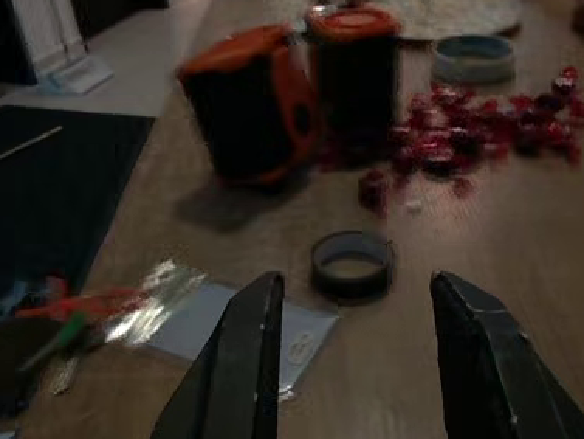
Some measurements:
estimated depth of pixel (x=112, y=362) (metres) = 0.289
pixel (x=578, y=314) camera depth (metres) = 0.289
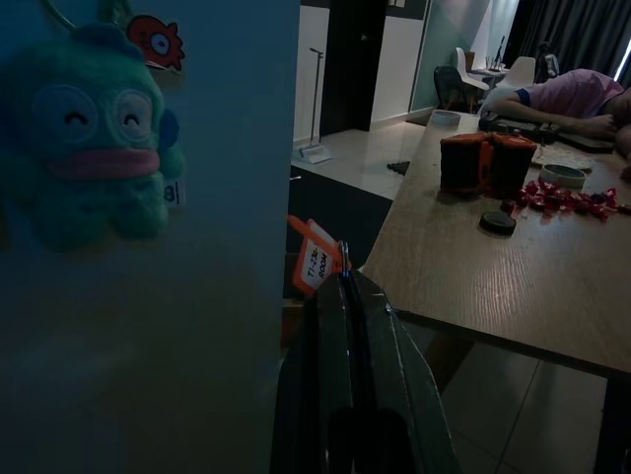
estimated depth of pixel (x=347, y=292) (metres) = 0.093
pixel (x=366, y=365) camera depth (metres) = 0.071
